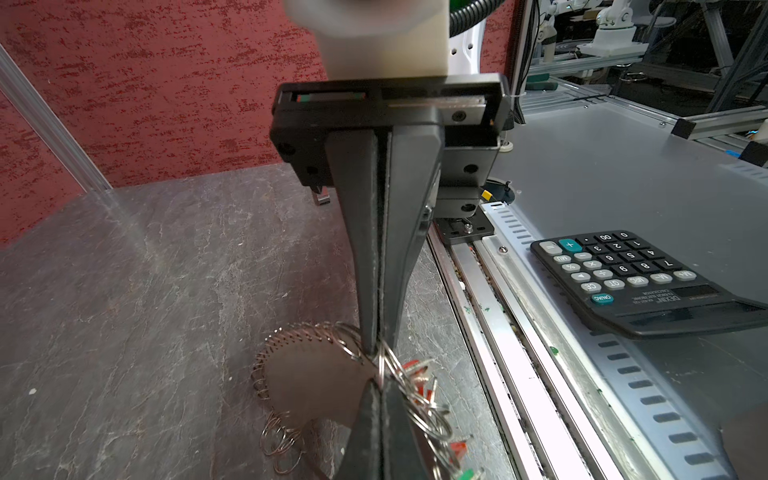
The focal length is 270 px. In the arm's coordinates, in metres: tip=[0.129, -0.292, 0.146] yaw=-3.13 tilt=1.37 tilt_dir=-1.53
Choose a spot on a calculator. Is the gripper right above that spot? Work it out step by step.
Calculator: pixel (633, 292)
Where the gripper would land: below the image
Offset right in the image ≈ 0.214 m
Offset up in the image ≈ 0.117 m
Image right, in the arm's axes = (cos(yaw), sin(yaw)) = (cos(-3.13), sin(-3.13)) = (-1.000, -0.012)
Image up, in the arm's axes = (-sin(yaw), cos(yaw)) = (0.012, -1.000)
Move = offset right × image right + offset up × image up = 0.214 × (-1.000, -0.012) + 0.117 × (0.012, -1.000) = (-0.213, -0.120) m
Goal = tip + move = (0.129, -0.292) + (-0.213, -0.120) = (-0.084, -0.412) m
Length of the move = √((-0.213)² + (-0.120)²) = 0.244 m
Lined up (within 0.02 m)? 0.244 ≥ 0.02, so no
